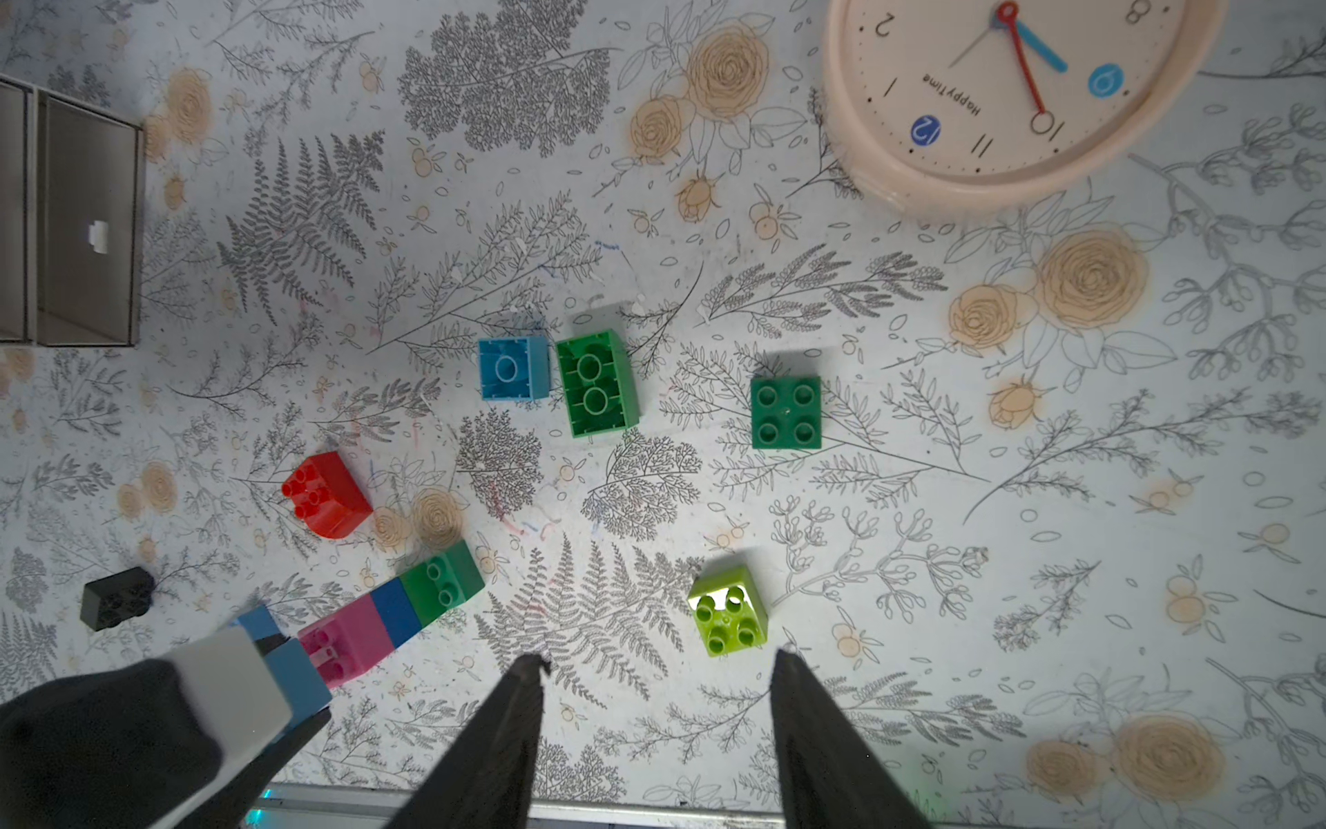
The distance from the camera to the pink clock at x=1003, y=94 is 6.8 inches.
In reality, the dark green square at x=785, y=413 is 1.2 inches wide.
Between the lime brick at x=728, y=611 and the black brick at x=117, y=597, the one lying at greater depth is the black brick.
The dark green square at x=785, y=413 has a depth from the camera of 8.5 inches.
